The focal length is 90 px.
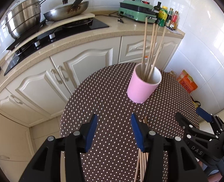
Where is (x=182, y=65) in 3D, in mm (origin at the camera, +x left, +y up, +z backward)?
(-850, 311, -804)

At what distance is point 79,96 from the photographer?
29.5 cm

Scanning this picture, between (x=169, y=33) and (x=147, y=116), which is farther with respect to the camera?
(x=169, y=33)

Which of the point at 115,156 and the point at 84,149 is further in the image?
the point at 115,156

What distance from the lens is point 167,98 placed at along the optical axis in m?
0.308

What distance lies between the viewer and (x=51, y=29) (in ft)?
1.123

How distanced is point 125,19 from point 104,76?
1.908 ft

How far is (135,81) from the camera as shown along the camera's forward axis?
0.223 m

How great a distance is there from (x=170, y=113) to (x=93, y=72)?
0.515 m

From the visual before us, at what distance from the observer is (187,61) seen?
0.726 m

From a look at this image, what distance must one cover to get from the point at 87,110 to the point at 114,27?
467mm

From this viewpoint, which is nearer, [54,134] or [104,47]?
[104,47]

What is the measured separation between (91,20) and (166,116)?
736 millimetres

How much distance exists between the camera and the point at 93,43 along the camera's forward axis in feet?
1.355

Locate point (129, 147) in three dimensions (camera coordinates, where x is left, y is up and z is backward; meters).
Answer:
(-0.049, -0.162, -0.218)

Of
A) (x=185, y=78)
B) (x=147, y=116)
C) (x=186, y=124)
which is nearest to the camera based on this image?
(x=186, y=124)

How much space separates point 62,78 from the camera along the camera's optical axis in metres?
0.503

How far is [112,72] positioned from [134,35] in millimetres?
318

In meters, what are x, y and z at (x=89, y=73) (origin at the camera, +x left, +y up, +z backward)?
(0.152, 0.121, -0.590)

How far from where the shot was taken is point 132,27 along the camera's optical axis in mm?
457

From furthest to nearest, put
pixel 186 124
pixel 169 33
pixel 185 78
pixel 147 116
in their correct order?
pixel 185 78 → pixel 169 33 → pixel 147 116 → pixel 186 124

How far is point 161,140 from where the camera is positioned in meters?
0.063

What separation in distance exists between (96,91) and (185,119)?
270 mm
